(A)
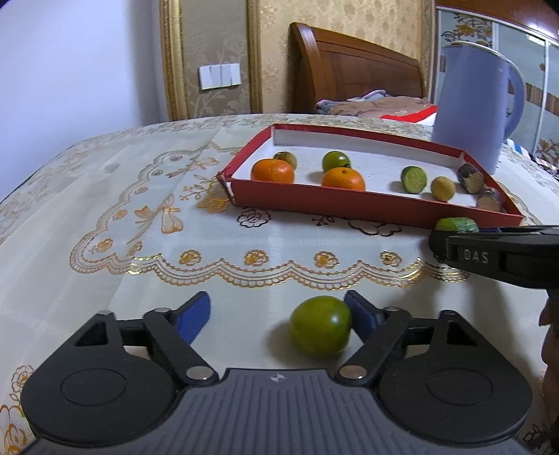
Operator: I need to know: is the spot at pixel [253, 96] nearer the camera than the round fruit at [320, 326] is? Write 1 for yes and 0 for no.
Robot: 0
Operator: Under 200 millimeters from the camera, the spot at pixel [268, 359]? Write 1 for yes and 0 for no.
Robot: 1
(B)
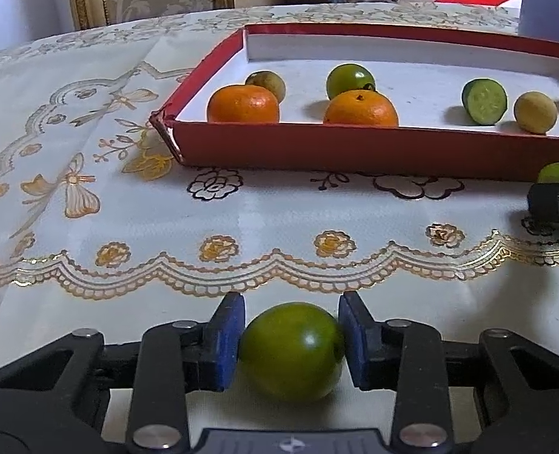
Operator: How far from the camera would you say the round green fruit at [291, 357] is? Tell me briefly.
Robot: 125 millimeters or so.
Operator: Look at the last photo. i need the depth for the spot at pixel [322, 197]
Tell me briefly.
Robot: About 237 millimeters.
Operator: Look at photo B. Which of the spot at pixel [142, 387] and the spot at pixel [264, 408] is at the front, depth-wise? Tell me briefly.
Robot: I'd say the spot at pixel [142, 387].
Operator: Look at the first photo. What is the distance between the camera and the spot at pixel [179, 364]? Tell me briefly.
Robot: 62 millimeters.
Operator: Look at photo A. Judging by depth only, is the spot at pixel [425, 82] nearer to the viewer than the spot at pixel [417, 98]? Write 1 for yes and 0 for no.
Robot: 0
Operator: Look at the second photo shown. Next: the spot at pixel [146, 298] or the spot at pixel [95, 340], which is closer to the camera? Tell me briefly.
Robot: That would be the spot at pixel [95, 340].
